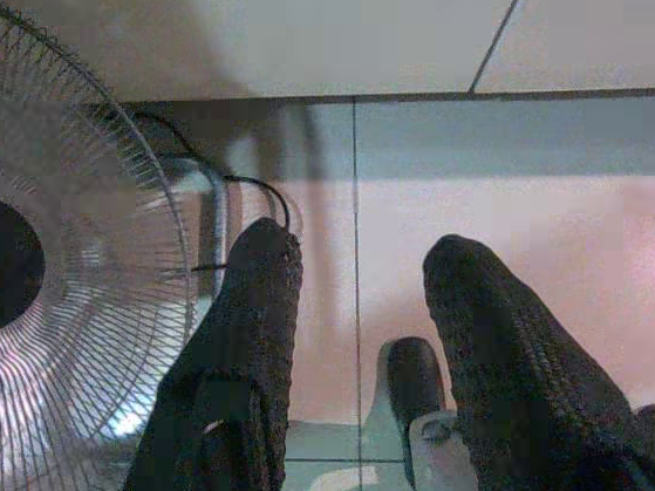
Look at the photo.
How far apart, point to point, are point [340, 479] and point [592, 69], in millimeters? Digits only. 586
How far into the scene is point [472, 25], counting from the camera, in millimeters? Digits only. 458
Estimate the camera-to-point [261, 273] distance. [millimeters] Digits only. 81
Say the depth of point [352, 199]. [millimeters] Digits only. 662
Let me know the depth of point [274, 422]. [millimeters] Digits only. 68
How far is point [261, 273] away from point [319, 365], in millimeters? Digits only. 576
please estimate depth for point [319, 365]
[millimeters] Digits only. 636
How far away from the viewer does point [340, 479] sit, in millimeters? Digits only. 615
